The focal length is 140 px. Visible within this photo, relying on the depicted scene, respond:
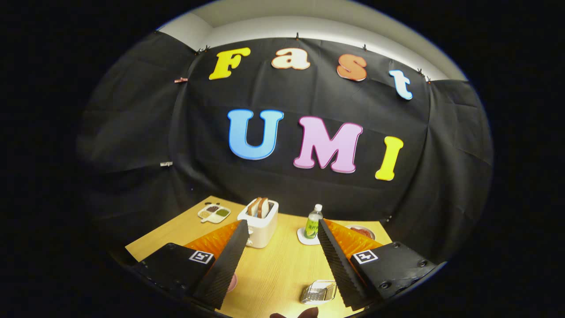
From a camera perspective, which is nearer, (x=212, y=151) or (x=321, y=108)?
(x=321, y=108)

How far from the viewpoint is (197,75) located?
745mm

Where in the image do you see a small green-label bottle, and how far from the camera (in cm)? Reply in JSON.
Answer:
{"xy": [313, 222], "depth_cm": 54.7}

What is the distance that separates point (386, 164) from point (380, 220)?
517 millimetres

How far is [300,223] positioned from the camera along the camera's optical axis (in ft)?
2.37

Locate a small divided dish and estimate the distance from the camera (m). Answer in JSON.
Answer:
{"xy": [213, 213], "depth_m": 0.694}

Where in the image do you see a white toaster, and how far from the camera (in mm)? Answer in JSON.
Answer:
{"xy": [261, 225], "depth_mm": 462}

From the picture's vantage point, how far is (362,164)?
0.77 m

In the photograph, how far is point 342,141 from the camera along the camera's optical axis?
2.445 feet

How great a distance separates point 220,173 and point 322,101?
807mm

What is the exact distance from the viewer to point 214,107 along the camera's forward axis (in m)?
0.79

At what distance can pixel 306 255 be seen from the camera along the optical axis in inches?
18.55

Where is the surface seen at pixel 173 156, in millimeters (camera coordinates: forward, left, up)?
(878, 877, 74)

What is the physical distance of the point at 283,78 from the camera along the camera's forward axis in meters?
0.71

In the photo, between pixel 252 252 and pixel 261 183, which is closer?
pixel 252 252

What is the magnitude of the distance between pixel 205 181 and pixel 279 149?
1.986 ft

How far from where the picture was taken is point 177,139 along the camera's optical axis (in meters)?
0.87

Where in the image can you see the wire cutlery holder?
[318,293]

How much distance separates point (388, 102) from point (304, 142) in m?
0.64

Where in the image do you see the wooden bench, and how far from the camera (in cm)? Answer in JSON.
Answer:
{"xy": [273, 269], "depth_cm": 38.2}

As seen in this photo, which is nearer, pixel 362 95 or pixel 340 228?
pixel 340 228

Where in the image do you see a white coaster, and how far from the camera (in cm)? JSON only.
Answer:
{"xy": [302, 236], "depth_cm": 59.2}

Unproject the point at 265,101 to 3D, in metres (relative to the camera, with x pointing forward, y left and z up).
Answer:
(0.746, 0.116, 0.414)
